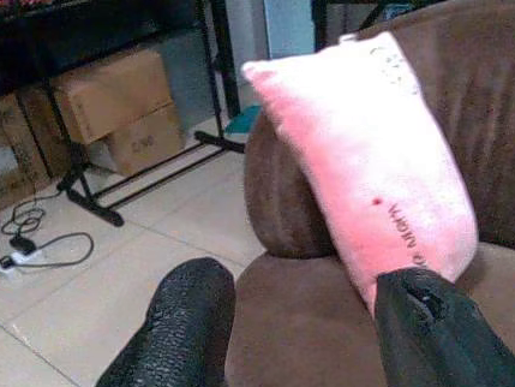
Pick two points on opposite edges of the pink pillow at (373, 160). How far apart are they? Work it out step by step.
Physical size ≈ 19.7 cm
Edge pixels: (312, 192), (438, 126)
Apparent size = √((438 - 312)² + (192 - 126)²) = 142 px
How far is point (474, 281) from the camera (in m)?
0.709
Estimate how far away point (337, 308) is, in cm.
68.8
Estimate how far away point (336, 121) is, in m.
0.597
